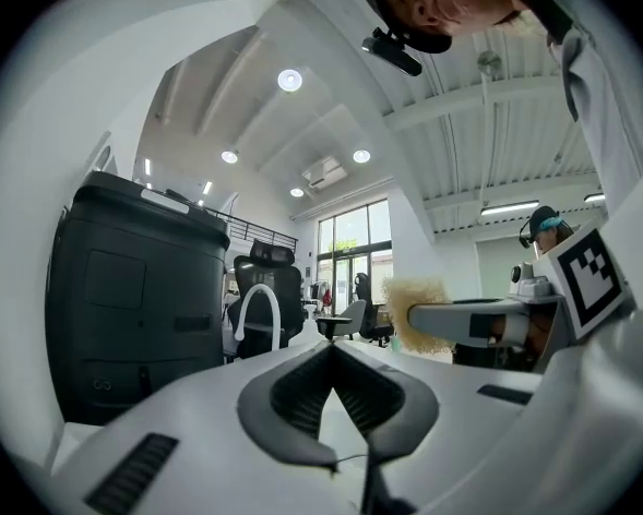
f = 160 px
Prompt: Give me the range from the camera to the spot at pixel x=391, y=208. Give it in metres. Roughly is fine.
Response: Somewhere near 4.85 metres.

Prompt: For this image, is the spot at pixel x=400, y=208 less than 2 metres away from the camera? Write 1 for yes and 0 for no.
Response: 0

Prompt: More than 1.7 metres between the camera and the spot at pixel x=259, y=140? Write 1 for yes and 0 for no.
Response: 1

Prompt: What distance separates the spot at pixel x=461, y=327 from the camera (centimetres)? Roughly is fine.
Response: Roughly 9 centimetres.

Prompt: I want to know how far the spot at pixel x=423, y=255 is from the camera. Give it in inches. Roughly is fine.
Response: Roughly 159 inches from the viewpoint.

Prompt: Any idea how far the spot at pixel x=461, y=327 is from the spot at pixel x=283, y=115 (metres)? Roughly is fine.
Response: Roughly 5.14 metres.

